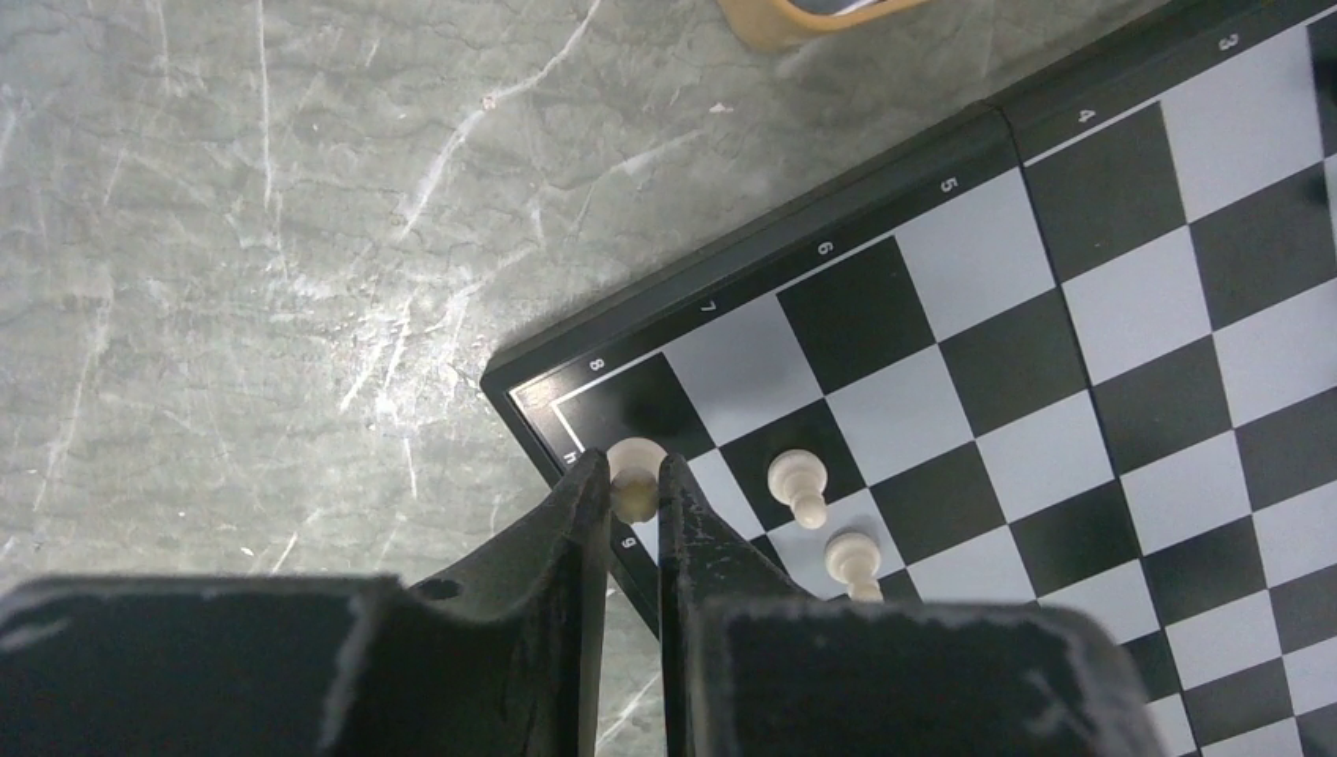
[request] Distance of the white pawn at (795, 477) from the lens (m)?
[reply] About 0.180 meters from the camera.
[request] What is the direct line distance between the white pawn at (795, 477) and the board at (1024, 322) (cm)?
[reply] I'd say 7.0 centimeters.
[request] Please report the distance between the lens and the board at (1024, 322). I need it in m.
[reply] 0.172 meters or so.
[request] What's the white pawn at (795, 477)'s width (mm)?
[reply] Around 14 millimeters across.
